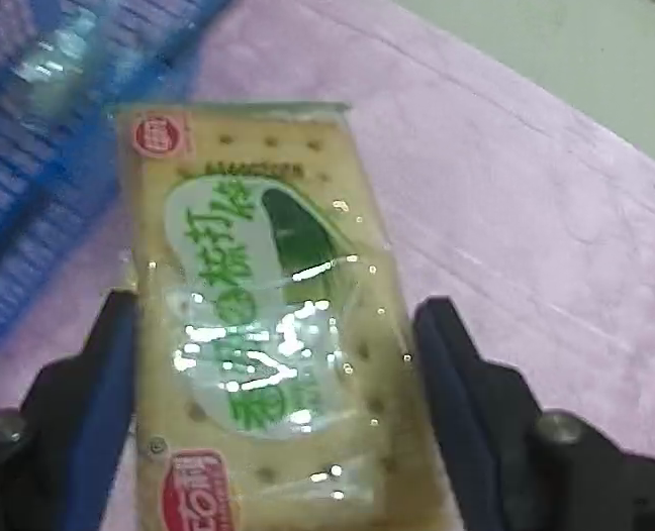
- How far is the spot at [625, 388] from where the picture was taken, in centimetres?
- About 38.7cm.
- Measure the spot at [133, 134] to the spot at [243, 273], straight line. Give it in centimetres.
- Best guess: 4.0cm.
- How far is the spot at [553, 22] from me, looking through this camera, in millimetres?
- Somewhere near 1188mm.
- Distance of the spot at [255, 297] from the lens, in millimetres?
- I'd say 111mm.
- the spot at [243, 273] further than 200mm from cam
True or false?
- false
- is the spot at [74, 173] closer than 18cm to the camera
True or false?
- false
